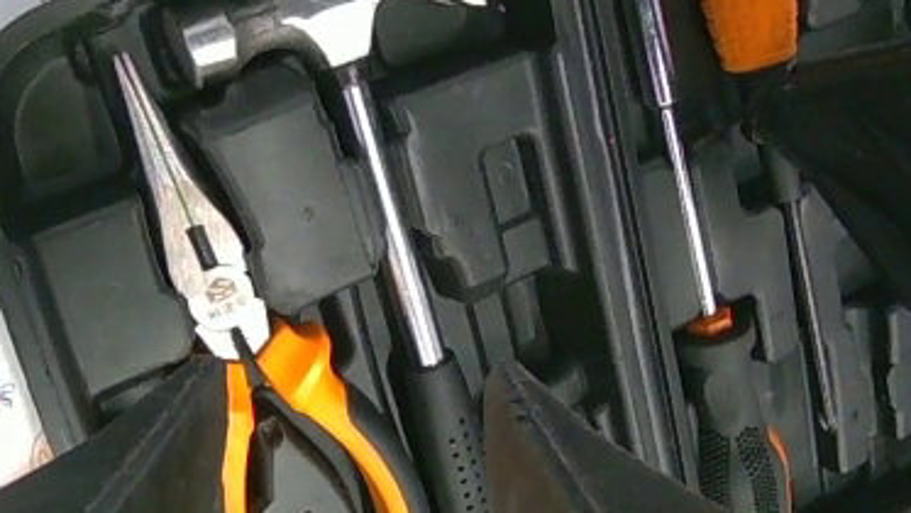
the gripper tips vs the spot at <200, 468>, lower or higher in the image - Higher
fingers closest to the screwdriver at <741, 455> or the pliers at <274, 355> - The pliers
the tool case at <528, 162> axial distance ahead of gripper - 3.6 inches
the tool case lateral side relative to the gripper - Right
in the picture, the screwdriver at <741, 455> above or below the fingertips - Below
